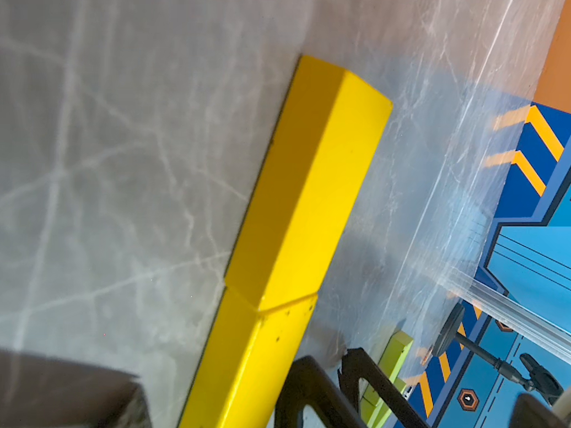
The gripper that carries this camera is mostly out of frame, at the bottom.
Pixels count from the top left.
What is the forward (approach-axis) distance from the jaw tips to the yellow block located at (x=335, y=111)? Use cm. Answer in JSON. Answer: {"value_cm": 2.3}
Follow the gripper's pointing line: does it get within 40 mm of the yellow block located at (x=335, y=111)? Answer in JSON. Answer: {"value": false}
